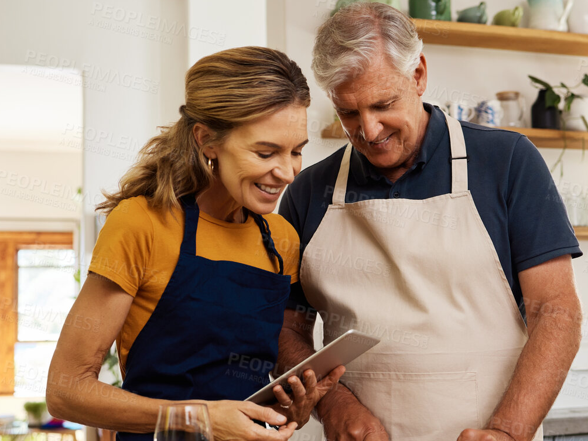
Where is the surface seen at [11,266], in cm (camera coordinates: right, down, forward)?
(-333, 54, 988)

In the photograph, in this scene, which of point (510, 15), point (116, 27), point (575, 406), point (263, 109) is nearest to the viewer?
point (263, 109)

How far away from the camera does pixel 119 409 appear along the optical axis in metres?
1.41

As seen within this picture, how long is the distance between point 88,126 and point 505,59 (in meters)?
2.65

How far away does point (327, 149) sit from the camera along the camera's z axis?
3389 millimetres

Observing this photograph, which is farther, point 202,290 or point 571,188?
point 571,188

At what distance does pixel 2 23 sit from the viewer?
200 inches

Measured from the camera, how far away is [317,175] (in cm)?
202

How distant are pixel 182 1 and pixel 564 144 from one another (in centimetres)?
270

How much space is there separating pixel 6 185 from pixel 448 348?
28.8ft

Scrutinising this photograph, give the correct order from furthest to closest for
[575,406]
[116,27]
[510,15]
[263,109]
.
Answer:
[116,27] → [510,15] → [575,406] → [263,109]

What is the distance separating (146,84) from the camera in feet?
17.4

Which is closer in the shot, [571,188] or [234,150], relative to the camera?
[234,150]

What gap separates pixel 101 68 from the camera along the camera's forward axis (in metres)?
5.24

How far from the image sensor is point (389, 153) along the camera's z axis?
1802 millimetres

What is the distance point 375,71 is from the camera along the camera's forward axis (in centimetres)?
173

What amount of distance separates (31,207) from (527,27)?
25.0 ft

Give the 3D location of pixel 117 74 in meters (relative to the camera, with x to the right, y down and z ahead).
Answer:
(-1.10, -0.91, 5.25)

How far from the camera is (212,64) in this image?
1602 millimetres

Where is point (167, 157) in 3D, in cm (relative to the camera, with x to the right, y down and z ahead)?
(-25, -12, 163)

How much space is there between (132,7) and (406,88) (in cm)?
390

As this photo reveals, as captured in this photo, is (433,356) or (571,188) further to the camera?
(571,188)

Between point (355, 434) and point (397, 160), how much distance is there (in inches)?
23.7
